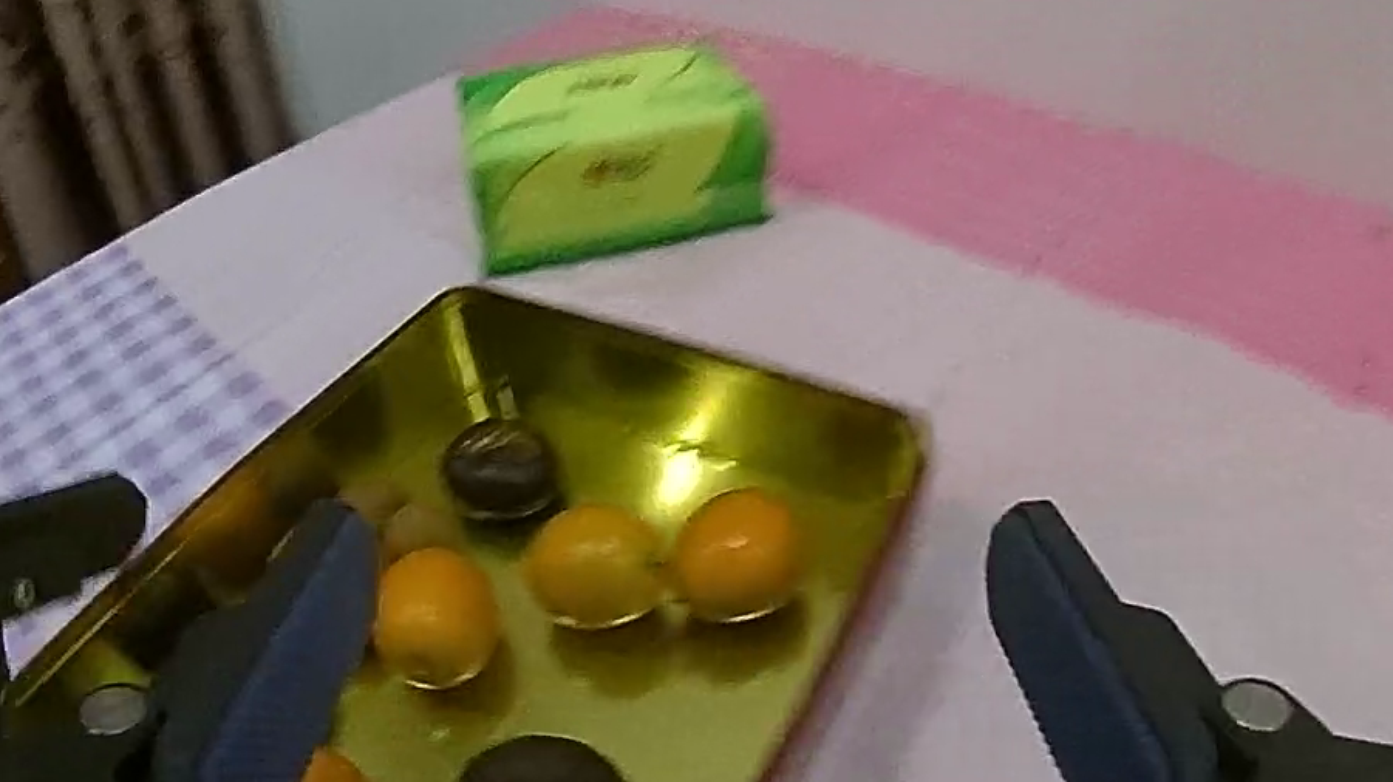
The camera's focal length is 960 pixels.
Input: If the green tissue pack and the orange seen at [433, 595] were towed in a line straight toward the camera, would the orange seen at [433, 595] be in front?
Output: yes
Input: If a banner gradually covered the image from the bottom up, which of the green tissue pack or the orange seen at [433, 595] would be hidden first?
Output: the orange
